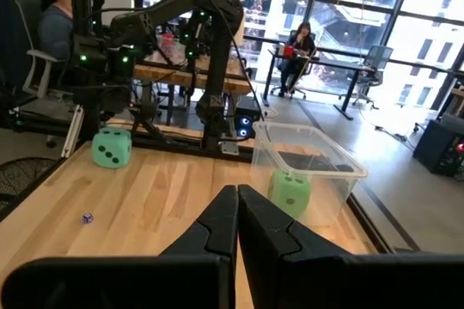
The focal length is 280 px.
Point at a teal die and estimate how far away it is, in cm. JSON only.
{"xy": [111, 145], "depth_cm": 67.6}
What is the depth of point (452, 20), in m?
4.269
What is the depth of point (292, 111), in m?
4.172
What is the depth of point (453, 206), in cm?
236.9
